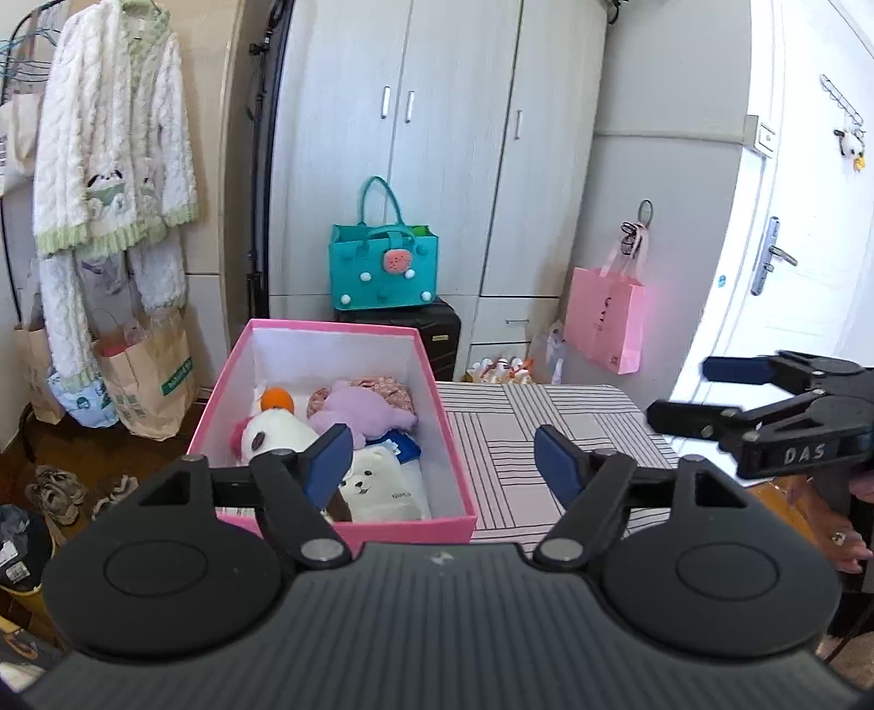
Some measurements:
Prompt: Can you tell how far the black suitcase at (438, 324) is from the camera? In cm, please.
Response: 114 centimeters

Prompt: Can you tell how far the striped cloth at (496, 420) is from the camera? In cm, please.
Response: 53 centimeters

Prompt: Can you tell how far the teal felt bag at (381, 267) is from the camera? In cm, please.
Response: 105 centimeters

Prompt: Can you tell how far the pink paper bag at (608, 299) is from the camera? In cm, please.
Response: 113 centimeters

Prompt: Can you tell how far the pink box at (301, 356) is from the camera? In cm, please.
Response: 47 centimeters

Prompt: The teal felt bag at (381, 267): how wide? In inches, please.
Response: 11 inches

